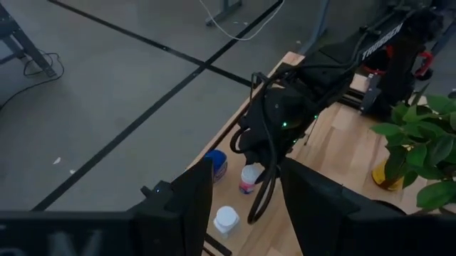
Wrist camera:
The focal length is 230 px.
(1) If the plant is to end up where the white bottle at <226, 217> is now, must it go left or right in the camera view?
Solution: Left
(2) Which statement about distance from the camera is false: the plant is nearer or the white bottle at <226, 217> is nearer?
Solution: The white bottle is nearer
(3) Moving the center of a region of interest from the white bottle at <226, 217> over to the plant, is the horizontal move to the left or right?
Solution: Right
(4) Zoomed in at the top of this image and scrolling down, which of the plant or the white bottle at <226, 217> comes into view first?
Solution: The plant
